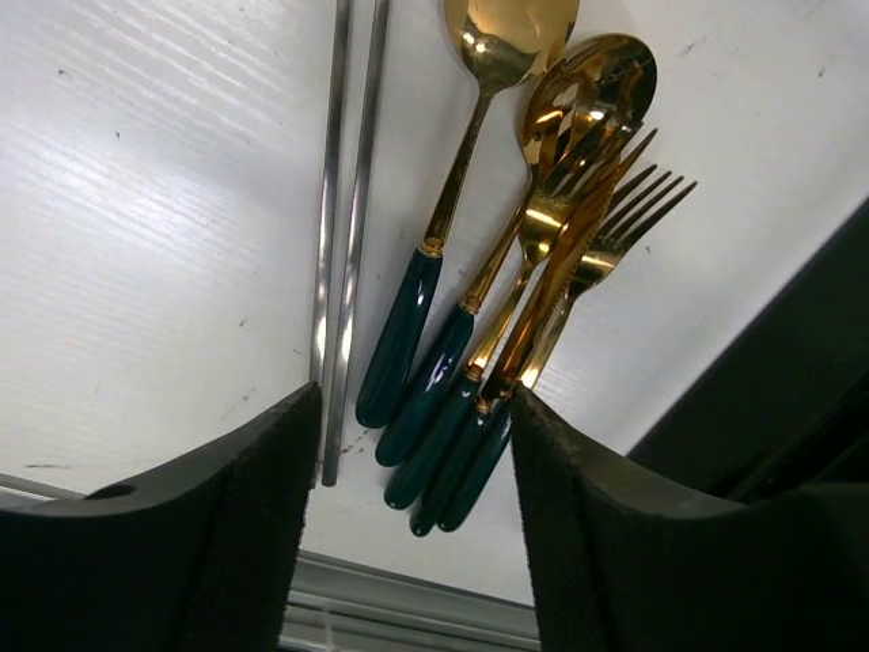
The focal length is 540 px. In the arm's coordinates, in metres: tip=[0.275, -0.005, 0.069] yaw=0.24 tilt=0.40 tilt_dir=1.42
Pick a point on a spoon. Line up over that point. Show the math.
Spoon: at (508, 41)
Going straight down, the gripper lands at: (395, 305)
Gap right in the image ≈ 0.034 m
Gap up in the image ≈ 0.086 m
Image right, in the arm's axes = (cos(yaw), sin(yaw)) = (cos(0.24), sin(0.24)) = (0.971, 0.238)
Image up, in the arm's axes = (-sin(yaw), cos(yaw)) = (-0.238, 0.971)
Move = gap right * image right + gap up * image up = 0.034 * (0.971, 0.238) + 0.086 * (-0.238, 0.971) = (0.013, 0.092) m
Goal = tip + move = (0.275, -0.005) + (0.013, 0.092) = (0.288, 0.087) m
Distance to move = sqrt(0.013^2 + 0.092^2) = 0.093 m
Lined up before the move (within 0.02 m)? 0.093 >= 0.02, so no
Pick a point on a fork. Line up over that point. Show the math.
Fork: at (451, 496)
Going straight down, the gripper lands at: (395, 305)
Gap right in the image ≈ 0.023 m
Gap up in the image ≈ -0.103 m
Image right, in the arm's axes = (cos(yaw), sin(yaw)) = (cos(0.24), sin(0.24)) = (0.971, 0.238)
Image up, in the arm's axes = (-sin(yaw), cos(yaw)) = (-0.238, 0.971)
Move = gap right * image right + gap up * image up = 0.023 * (0.971, 0.238) + (-0.103) * (-0.238, 0.971) = (0.047, -0.095) m
Goal = tip + move = (0.275, -0.005) + (0.047, -0.095) = (0.322, -0.100) m
Distance to move = sqrt(0.047^2 + (-0.095)^2) = 0.106 m
Lined up before the move (within 0.02 m)? 0.106 >= 0.02, so no
